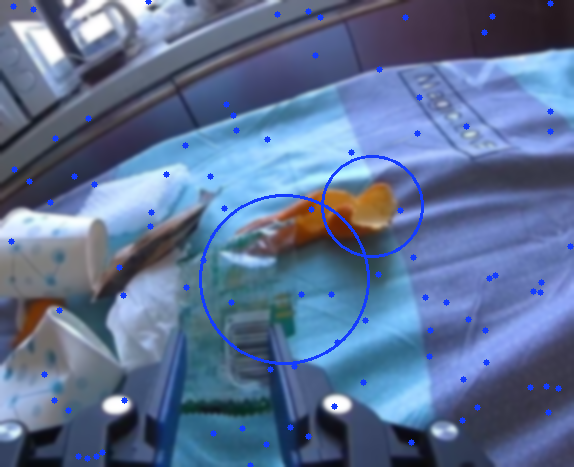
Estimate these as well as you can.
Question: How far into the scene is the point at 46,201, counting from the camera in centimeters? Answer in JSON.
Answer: {"answer_cm": 57.6}

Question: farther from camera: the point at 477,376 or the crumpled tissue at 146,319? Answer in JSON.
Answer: {"answer": "crumpled tissue at 146,319"}

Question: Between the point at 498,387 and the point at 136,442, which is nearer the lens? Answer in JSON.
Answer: {"answer": "point at 136,442"}

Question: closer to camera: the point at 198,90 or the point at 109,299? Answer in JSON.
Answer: {"answer": "point at 109,299"}

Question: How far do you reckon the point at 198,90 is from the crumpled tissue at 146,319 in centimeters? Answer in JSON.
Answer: {"answer_cm": 51.6}

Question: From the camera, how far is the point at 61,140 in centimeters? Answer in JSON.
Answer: {"answer_cm": 53.7}

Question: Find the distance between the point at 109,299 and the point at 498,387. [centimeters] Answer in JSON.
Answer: {"answer_cm": 23.0}

